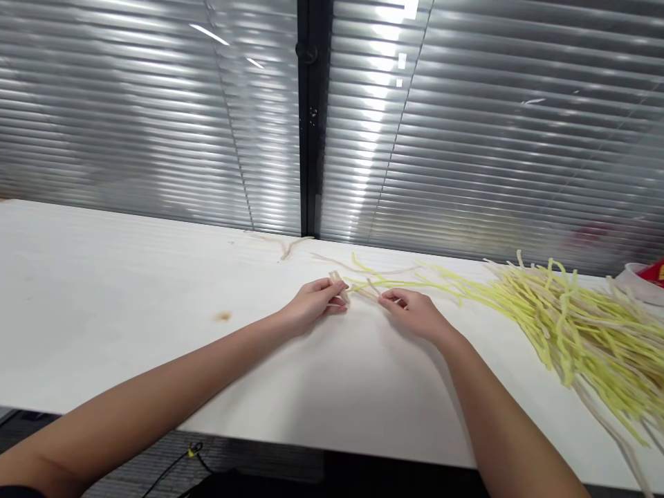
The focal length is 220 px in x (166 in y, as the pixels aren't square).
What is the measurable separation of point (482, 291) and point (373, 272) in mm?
230

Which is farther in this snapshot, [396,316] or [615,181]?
[615,181]

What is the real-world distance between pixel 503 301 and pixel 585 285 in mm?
290

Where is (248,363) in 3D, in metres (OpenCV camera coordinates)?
(-0.095, 0.177, 0.269)

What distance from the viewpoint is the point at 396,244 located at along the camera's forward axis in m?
0.611

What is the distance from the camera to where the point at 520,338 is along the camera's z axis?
34.0cm

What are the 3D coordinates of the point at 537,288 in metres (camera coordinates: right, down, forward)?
(0.413, 0.105, 0.393)

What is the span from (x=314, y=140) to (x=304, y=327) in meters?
0.433

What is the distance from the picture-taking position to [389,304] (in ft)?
1.100

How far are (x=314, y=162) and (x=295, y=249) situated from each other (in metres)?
0.257

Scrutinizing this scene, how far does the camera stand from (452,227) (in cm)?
55.7

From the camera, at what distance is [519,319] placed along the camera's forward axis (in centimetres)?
36.6

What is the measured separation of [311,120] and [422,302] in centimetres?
45.0

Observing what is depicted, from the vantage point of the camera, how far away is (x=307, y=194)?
509 millimetres

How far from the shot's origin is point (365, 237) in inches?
24.58

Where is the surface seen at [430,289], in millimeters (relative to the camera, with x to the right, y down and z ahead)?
(188, 103, 395)

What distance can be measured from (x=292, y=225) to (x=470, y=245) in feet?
1.696

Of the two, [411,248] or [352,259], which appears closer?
[352,259]

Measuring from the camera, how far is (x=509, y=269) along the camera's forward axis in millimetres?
473

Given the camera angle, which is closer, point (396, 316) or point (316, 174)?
point (396, 316)

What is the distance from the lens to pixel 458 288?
0.426 metres
